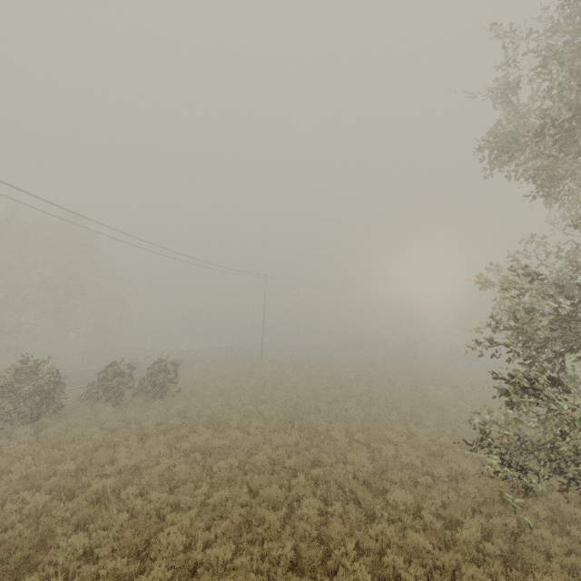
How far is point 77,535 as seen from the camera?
22.9ft

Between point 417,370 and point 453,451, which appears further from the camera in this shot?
point 417,370

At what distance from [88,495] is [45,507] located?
3.23ft

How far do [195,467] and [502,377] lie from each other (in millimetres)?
10002

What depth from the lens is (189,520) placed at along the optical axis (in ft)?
24.3

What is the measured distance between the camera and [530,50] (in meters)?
7.78

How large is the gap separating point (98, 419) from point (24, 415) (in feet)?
9.85

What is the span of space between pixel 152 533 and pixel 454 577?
7170mm

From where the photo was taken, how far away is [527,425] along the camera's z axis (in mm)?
8031

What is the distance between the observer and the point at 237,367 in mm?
33531

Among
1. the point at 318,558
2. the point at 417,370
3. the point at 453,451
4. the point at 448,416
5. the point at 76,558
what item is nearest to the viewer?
the point at 318,558

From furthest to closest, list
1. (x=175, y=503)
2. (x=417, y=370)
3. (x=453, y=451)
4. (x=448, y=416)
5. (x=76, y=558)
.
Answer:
(x=417, y=370)
(x=448, y=416)
(x=453, y=451)
(x=175, y=503)
(x=76, y=558)

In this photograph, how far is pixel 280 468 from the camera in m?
10.7

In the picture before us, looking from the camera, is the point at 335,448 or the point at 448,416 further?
the point at 448,416

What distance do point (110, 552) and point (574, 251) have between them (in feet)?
54.5

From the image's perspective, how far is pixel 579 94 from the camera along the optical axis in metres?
7.22

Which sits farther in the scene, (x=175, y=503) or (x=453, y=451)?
(x=453, y=451)

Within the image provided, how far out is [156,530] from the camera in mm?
7746

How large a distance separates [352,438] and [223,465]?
263 inches

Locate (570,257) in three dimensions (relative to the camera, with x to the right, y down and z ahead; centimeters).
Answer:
(1051, -124, 1090)

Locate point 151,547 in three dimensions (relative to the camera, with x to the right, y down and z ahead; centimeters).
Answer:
(-328, 605, 683)
